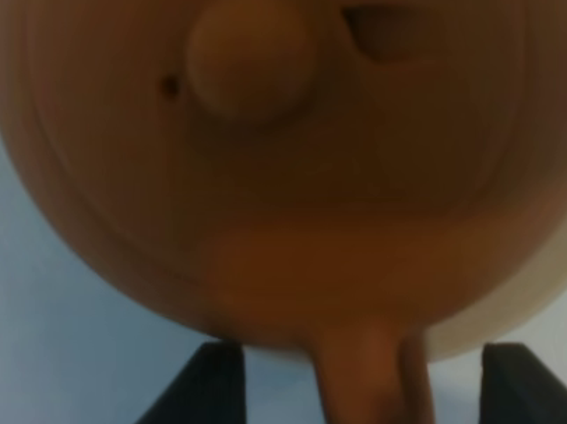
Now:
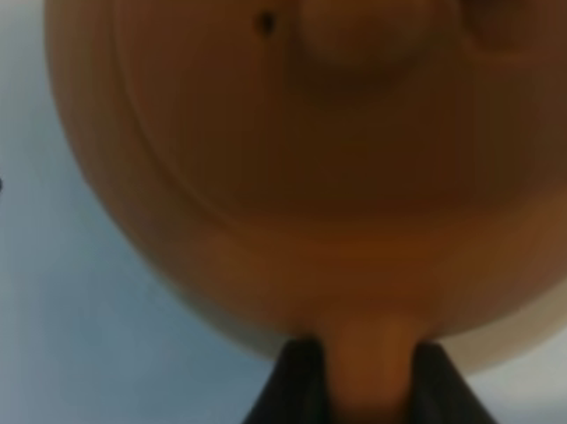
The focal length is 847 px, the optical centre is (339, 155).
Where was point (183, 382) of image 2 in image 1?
[175, 352]
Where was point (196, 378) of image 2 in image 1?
[187, 347]
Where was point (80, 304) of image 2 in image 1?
[65, 282]
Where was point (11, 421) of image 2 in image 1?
[8, 404]
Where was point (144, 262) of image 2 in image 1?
hidden
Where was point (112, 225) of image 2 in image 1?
hidden
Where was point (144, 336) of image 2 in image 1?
[132, 309]
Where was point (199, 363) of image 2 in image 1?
[188, 332]
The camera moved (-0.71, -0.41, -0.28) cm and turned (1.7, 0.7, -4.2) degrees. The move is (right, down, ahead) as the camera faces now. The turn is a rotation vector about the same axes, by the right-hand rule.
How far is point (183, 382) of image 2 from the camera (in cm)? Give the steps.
Same point in image 1: (175, 352)
Lens distortion: small
Without the rotation = (175, 352) rotated by (-1.7, -0.7, 4.2) degrees = (148, 366)
Parallax in x = 148 - 183 = -35 px
Pixels from centre = 148 - 339 = -191 px
Depth = (focal length · move right - pixels from centre · move ahead) / parallax = (847 · (-0.71) - (-191) · (-0.28)) / (-35) = (-601.37 - 53.48) / (-35) = -654.85 / (-35) = 18.7 cm
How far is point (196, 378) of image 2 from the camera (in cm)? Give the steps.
Same point in image 1: (187, 347)
Lens distortion: small
Without the rotation = (187, 347) rotated by (-1.7, -0.7, 4.2) degrees = (160, 362)
Parallax in x = 160 - 196 = -36 px
Pixels from centre = 160 - 339 = -179 px
Depth = (focal length · move right - pixels from centre · move ahead) / parallax = (847 · (-0.71) - (-179) · (-0.28)) / (-36) = (-601.37 - 50.12) / (-36) = -651.49 / (-36) = 18.1 cm
